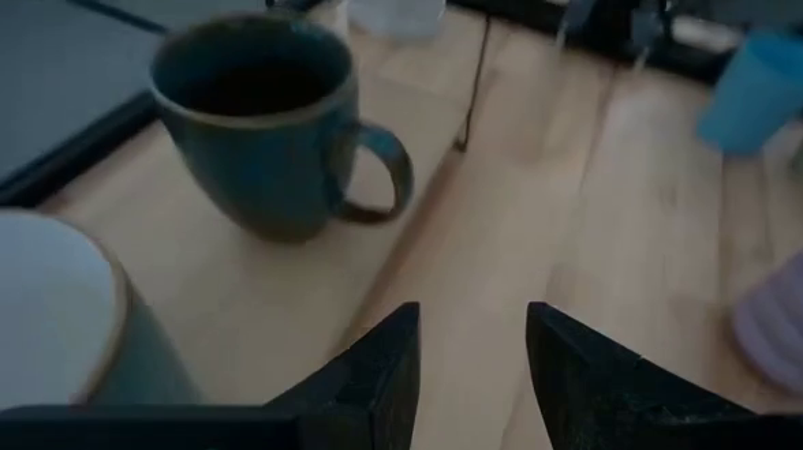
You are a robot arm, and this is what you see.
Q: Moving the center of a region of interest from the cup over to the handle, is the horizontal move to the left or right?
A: right
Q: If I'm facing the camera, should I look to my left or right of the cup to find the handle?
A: left
